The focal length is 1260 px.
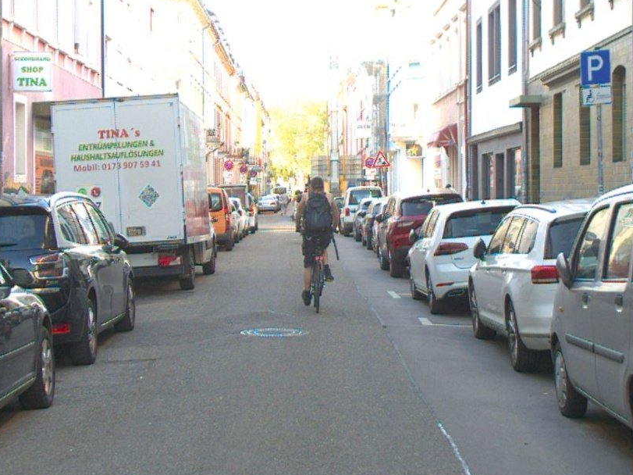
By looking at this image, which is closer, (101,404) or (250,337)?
(101,404)

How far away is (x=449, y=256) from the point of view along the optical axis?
17186mm

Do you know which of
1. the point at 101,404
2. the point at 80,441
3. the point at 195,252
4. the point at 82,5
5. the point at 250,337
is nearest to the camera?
the point at 80,441

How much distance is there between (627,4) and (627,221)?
1552cm

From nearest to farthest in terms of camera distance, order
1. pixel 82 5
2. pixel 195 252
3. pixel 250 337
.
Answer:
pixel 250 337
pixel 195 252
pixel 82 5

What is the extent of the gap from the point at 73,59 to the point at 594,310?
2785 centimetres

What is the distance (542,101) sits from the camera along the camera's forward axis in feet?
98.6

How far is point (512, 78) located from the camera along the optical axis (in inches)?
1336

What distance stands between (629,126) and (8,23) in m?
13.3

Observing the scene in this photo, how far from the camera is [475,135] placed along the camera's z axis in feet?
132

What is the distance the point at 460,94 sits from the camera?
44.8m

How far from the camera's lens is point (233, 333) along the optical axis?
13850 millimetres

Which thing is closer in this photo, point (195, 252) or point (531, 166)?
point (195, 252)

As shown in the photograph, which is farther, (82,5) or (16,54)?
(82,5)

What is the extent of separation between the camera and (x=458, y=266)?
1708 centimetres

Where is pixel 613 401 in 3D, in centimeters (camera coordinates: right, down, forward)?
(186, 98, 792)

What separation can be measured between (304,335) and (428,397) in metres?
4.08

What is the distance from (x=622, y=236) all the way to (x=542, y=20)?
22714 millimetres

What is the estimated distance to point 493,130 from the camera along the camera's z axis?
119 feet

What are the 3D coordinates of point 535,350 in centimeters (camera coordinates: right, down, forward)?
(200, 98, 1154)

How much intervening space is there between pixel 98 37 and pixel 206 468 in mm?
32760

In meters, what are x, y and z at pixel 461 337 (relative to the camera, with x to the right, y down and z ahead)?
(1.59, 1.04, 13.90)

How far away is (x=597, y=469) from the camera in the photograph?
7.18 meters
